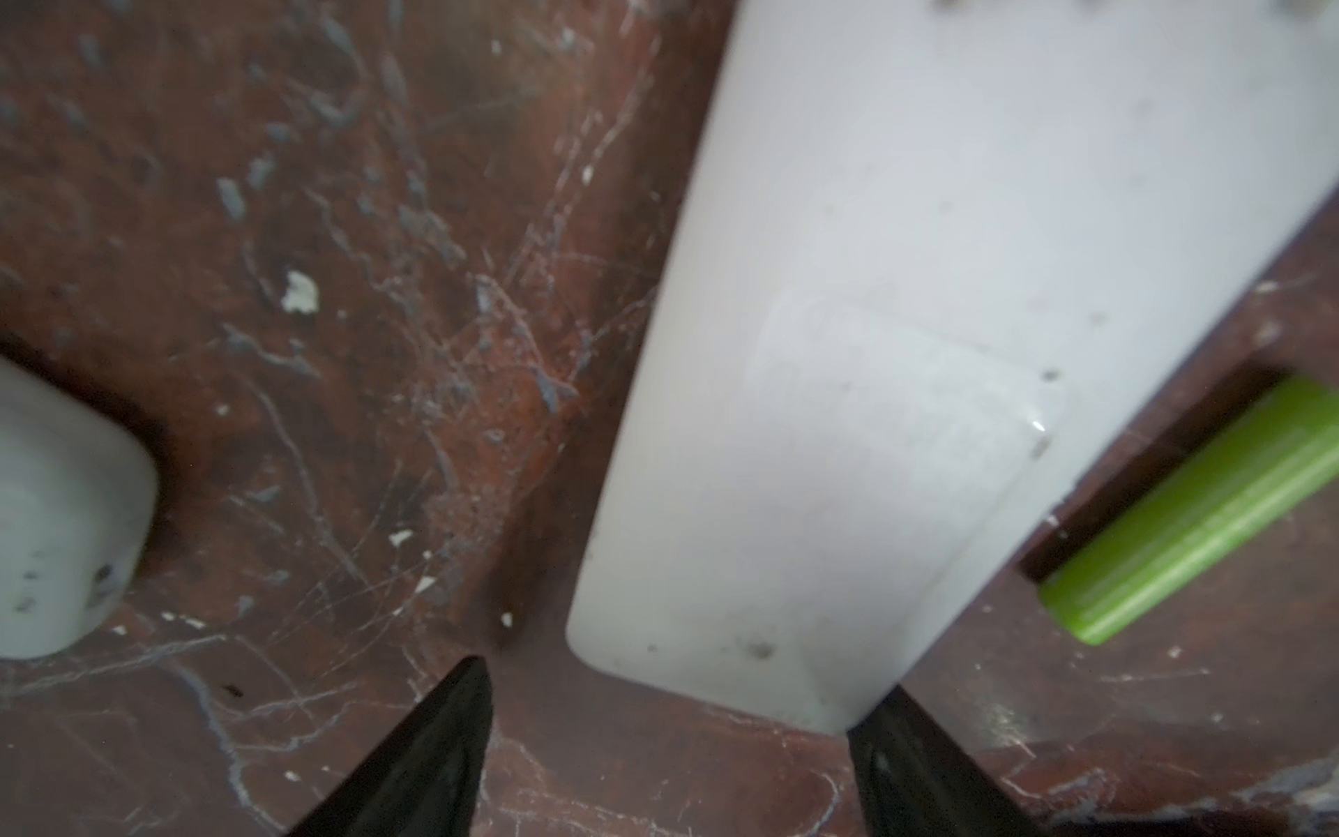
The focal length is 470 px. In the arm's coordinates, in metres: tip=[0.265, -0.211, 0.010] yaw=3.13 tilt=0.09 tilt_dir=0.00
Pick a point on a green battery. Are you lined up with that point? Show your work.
Green battery: at (1195, 522)
Spot straight below the gripper: (665, 665)
Error right in the picture: about 0.071 m
Error up in the picture: about 0.048 m
Picture right, in the arm's axes = (cos(yaw), sin(yaw)) = (cos(3.13), sin(3.13)) = (-1.000, 0.012)
Picture up, in the arm's axes = (-sin(yaw), cos(yaw)) = (-0.012, -1.000)
Move = error right * picture right + error up * picture up = 0.071 * (-1.000, 0.012) + 0.048 * (-0.012, -1.000) = (-0.072, -0.047) m
New position = tip + move = (0.265, -0.211) + (-0.072, -0.047) = (0.193, -0.258) m
Length of the move = sqrt((-0.072)^2 + (-0.047)^2) = 0.086 m
Lined up (within 0.02 m)? 0.086 >= 0.02, so no
